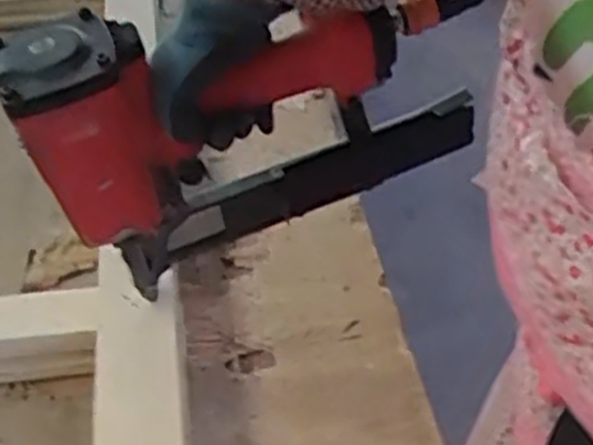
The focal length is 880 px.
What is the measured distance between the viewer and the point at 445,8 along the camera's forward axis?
0.62 m

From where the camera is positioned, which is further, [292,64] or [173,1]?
[173,1]

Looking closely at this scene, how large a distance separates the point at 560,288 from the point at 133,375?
456 mm

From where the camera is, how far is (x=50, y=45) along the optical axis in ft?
1.79

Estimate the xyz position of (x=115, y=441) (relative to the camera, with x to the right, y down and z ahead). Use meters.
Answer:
(-0.127, 0.154, 0.608)

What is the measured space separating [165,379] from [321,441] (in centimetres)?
13.0

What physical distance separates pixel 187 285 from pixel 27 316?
0.558 ft

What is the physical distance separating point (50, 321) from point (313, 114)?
42.1 centimetres

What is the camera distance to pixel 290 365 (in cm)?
73.6

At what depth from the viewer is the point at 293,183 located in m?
0.69

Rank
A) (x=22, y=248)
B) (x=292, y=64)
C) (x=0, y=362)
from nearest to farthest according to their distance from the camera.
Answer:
(x=292, y=64) < (x=0, y=362) < (x=22, y=248)

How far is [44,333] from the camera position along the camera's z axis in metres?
0.69

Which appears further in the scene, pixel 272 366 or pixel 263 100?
pixel 272 366

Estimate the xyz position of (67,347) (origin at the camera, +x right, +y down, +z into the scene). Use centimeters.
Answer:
(-18.3, 10.0, 69.4)

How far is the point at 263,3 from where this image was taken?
563 millimetres

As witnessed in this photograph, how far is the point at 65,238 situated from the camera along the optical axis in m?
0.87

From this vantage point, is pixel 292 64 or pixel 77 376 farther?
pixel 77 376

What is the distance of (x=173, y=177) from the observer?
62.8 cm

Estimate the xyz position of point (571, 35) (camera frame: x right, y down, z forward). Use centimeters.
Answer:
(8.8, -6.0, 28.8)

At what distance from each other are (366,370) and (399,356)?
0.03 metres

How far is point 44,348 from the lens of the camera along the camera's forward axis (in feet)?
2.28

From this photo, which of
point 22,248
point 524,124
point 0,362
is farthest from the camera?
point 22,248

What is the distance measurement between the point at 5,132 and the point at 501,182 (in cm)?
82.8
